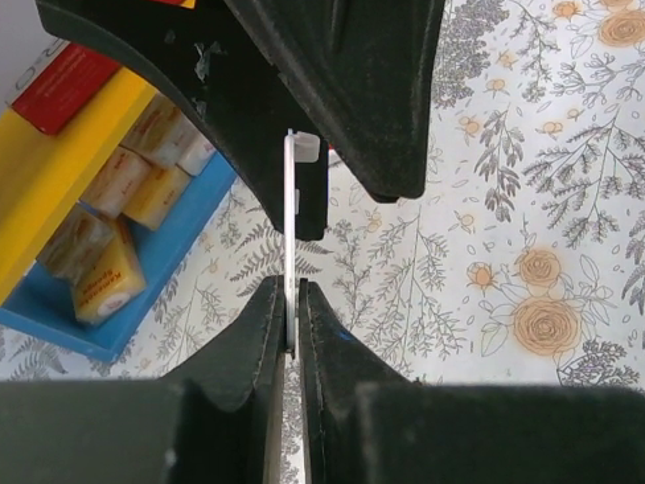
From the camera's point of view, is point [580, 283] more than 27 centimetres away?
yep
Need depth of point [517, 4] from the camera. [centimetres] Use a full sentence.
The estimated depth of point [517, 4] from the camera is 48.4 centimetres.
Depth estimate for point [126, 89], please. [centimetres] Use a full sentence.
In this image, the depth of point [126, 89] is roughly 43.3 centimetres.
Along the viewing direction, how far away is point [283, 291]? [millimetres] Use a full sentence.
In this image, the depth of point [283, 291] is roughly 132 millimetres.
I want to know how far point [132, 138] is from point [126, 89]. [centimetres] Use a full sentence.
In the real scene, point [132, 138] and point [126, 89] are separated by 10.1 centimetres, point to point.
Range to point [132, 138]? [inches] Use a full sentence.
Relative to the camera, point [132, 138] sits at a depth of 20.7 inches.
